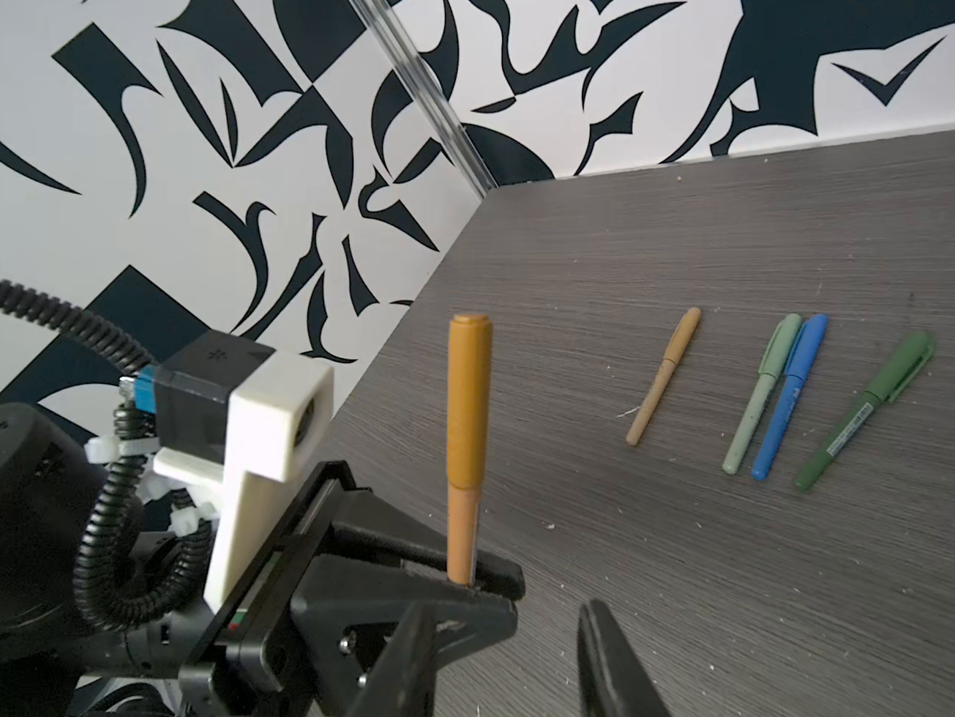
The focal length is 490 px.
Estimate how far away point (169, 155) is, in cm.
59.1
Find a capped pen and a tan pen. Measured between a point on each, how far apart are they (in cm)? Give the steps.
Capped pen: pixel (469, 401), depth ~ 14.6 cm
Tan pen: pixel (663, 379), depth ~ 43.6 cm
Gap across the image ~ 14.9 cm
Depth gap = 43.6 - 14.6 = 29.0 cm
Straight-line distance = sqrt(gap across the image**2 + depth gap**2) = sqrt(14.9**2 + 29.0**2) = 32.6 cm
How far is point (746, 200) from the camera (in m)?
0.525
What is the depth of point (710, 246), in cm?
51.2
